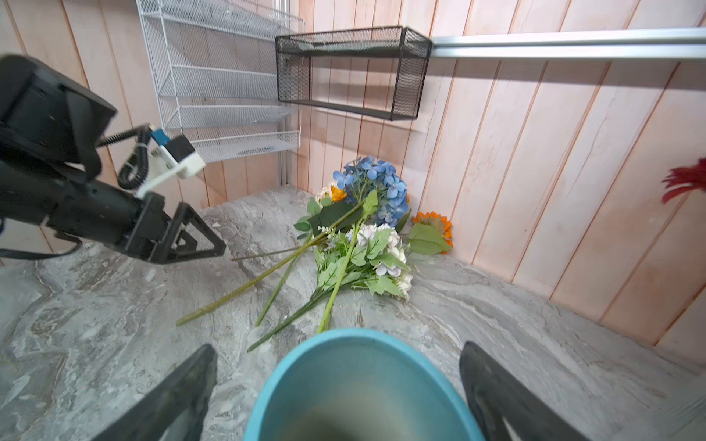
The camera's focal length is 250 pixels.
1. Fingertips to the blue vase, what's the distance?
0.019 metres
